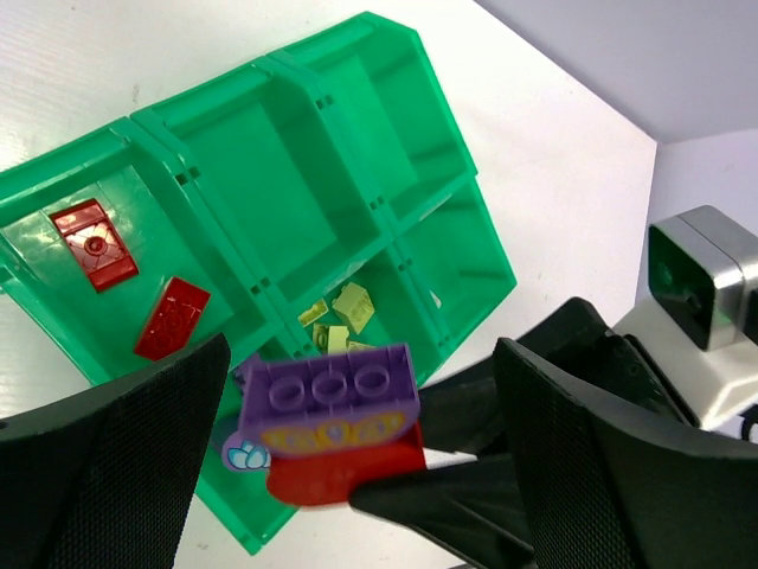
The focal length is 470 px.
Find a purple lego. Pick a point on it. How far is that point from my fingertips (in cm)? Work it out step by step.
Where the fingertips would meet: pixel (358, 342), depth ≈ 14.9 cm
Purple lego: pixel (351, 400), depth ≈ 16.8 cm
Forward = object depth - fingertip depth = 16.8 - 14.9 = 1.9 cm
Right of the fingertips ≈ -0.4 cm
Down from the fingertips ≈ 2.3 cm
Total distance = √(forward² + right² + down²) = √(1.9² + (-0.4)² + 2.3²) = 3.0 cm
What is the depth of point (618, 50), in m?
0.61
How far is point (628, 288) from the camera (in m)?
0.81
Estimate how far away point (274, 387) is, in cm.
17.4
